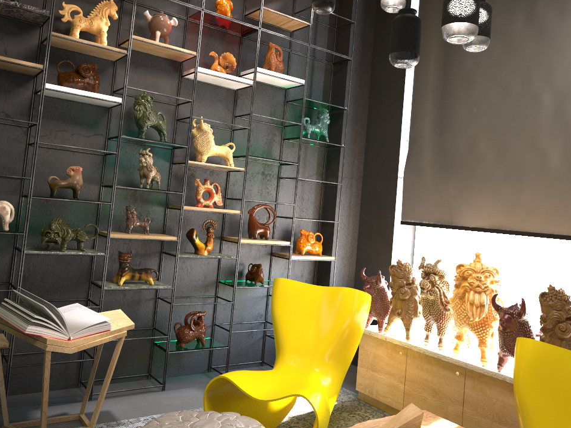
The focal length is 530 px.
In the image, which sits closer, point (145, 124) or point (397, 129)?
point (145, 124)

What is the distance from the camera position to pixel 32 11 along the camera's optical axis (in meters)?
3.14

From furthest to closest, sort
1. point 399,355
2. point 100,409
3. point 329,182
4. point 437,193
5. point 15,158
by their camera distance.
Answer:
point 329,182 > point 437,193 > point 399,355 > point 15,158 > point 100,409

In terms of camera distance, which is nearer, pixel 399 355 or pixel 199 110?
pixel 399 355

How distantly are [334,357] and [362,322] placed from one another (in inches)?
10.6

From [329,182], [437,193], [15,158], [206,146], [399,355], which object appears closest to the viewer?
[15,158]

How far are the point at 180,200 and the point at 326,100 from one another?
5.62 ft

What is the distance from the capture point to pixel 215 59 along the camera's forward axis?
158 inches

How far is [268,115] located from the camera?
4.50 metres

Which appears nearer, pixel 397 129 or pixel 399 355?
pixel 399 355

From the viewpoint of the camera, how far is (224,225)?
4303mm

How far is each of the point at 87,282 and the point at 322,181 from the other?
6.61ft

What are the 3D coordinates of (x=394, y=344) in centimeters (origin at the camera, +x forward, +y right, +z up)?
(369, 75, -89)

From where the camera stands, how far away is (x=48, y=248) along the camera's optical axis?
3.40 meters

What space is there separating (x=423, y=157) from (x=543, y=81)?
1.10 metres

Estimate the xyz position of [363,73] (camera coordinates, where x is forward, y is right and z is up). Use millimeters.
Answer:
(4866, 734, 1315)

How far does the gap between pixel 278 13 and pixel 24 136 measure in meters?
2.12

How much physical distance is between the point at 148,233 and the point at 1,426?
4.61ft

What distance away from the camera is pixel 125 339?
3617 mm

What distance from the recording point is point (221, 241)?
14.1 feet

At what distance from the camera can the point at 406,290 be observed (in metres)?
3.59

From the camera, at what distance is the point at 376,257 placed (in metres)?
4.72

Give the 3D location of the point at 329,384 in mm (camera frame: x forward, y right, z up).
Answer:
(3178, 257, -996)
